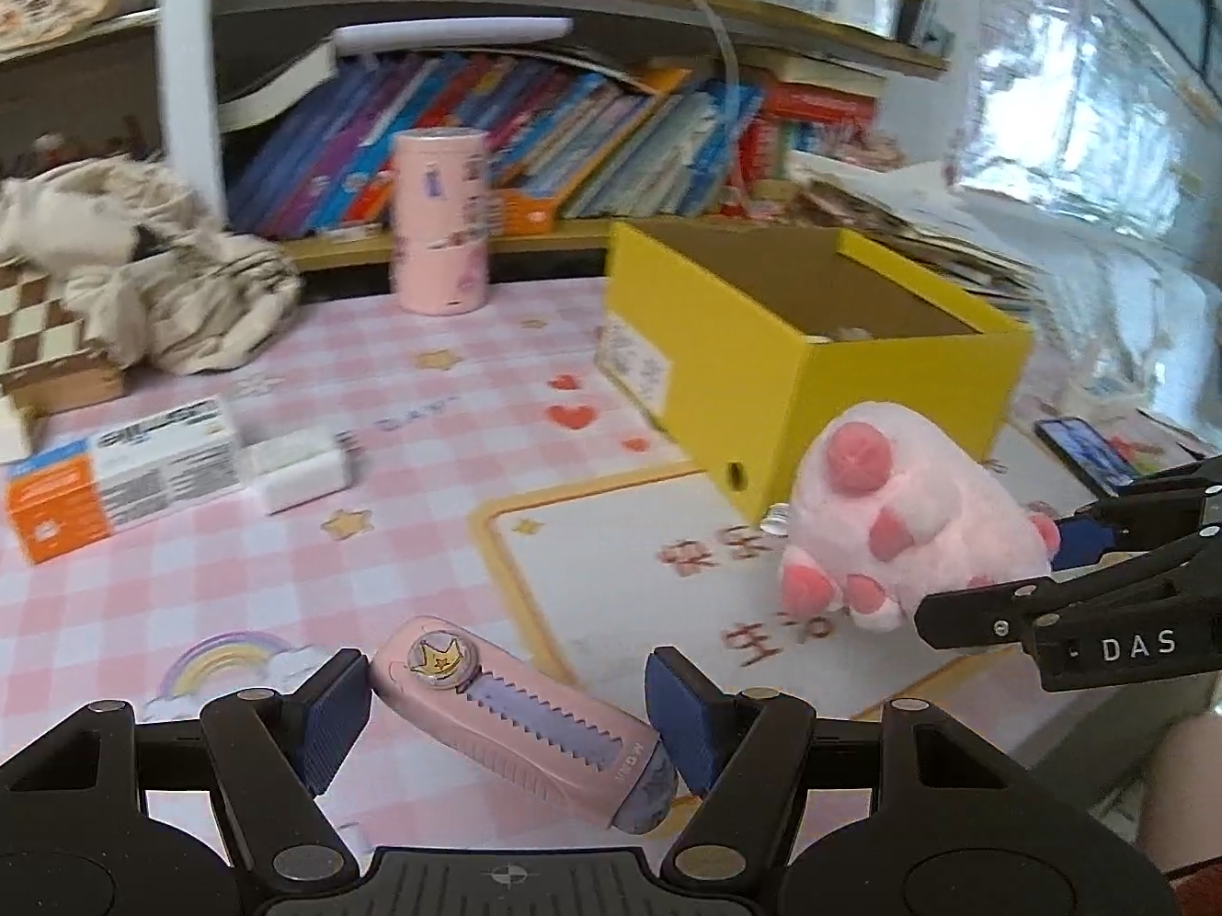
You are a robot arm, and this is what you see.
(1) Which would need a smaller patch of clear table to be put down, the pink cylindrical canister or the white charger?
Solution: The white charger
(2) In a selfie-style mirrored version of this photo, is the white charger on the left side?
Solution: No
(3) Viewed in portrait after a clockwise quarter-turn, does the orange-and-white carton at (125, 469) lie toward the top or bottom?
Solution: Top
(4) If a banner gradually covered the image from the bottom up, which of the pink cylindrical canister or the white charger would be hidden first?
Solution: The white charger
